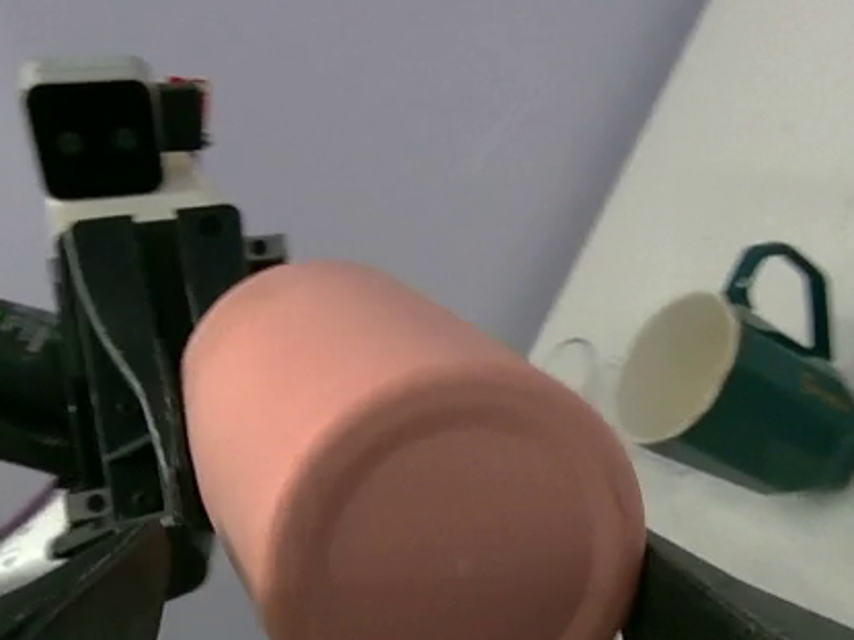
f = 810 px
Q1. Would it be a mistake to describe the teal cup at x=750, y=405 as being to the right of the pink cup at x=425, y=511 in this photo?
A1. No.

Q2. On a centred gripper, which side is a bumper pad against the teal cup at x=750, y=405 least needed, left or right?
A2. Left.

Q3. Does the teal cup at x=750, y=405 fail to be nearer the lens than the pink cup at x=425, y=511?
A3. Yes.

